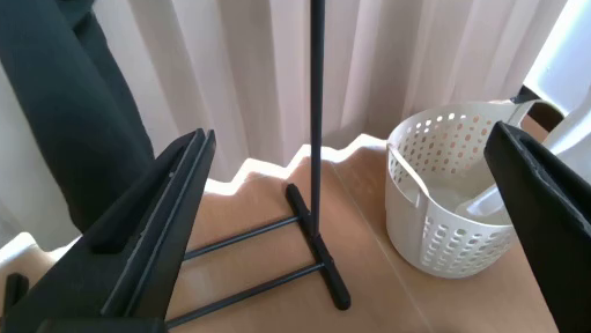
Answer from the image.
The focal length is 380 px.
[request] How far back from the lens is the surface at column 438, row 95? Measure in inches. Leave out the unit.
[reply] 49.7
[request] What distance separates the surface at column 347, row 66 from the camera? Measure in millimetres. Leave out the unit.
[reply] 1023
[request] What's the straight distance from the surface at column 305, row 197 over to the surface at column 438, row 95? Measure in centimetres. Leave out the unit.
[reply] 57.6
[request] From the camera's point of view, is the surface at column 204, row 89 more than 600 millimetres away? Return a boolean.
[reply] true
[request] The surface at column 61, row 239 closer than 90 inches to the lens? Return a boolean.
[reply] true
